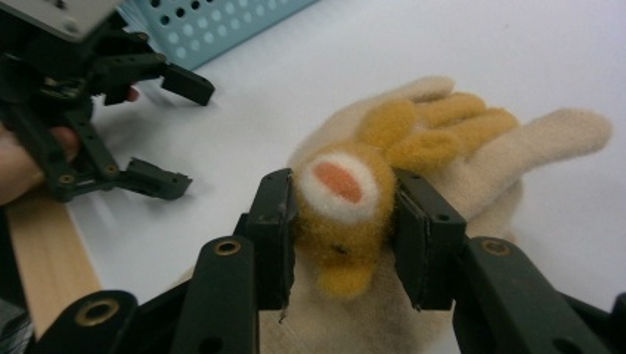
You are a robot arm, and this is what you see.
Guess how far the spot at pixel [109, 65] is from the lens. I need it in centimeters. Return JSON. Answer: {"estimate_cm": 21.7}
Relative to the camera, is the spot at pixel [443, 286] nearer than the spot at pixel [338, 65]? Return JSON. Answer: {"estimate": true}
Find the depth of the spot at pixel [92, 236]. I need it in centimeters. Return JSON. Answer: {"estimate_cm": 21.9}
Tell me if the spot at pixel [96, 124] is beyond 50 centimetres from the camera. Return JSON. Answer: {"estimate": false}
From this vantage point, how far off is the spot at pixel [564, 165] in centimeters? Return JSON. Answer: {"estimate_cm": 19.7}
